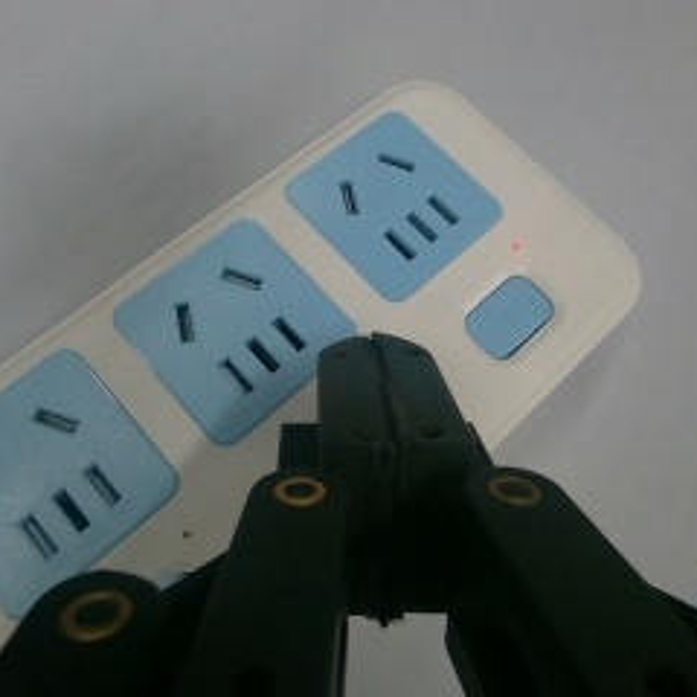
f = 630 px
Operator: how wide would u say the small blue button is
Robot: 0.4 inches
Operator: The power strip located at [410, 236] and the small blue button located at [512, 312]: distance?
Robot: 1.0 inches
